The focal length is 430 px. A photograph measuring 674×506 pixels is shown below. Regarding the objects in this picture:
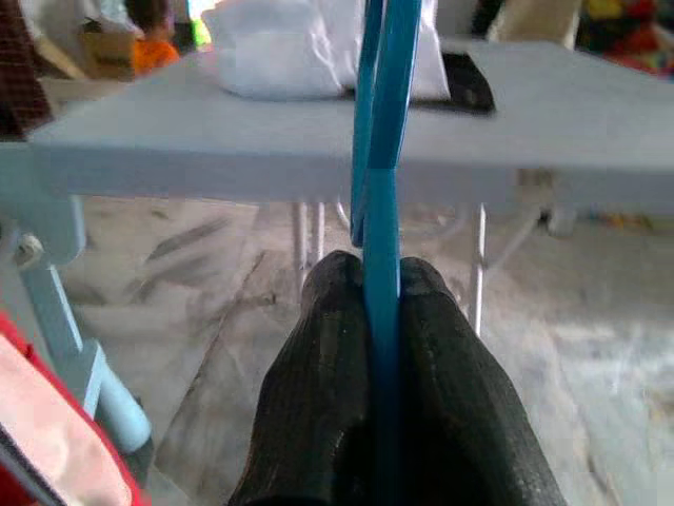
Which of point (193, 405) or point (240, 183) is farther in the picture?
point (193, 405)

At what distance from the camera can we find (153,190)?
0.318m

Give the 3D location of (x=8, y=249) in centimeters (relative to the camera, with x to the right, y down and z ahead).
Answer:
(-36.0, 0.0, 46.6)

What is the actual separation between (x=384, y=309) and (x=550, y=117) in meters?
0.413

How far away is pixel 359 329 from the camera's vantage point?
0.217 ft

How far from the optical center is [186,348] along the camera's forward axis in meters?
1.034

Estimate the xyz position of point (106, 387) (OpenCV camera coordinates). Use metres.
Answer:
(-0.405, 0.244, 0.746)

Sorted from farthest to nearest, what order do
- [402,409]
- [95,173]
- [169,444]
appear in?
[169,444], [95,173], [402,409]

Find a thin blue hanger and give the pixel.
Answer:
(381,138)

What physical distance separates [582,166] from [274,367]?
0.334 m

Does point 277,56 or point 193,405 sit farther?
point 193,405

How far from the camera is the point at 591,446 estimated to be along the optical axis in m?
0.865

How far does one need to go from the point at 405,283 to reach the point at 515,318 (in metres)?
1.198

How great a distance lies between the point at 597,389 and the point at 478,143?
90.6cm

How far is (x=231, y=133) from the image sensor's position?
320 mm

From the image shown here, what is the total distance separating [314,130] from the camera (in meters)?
0.335

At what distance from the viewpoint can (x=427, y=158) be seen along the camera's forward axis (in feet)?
1.041

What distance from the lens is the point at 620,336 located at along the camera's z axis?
1126 millimetres
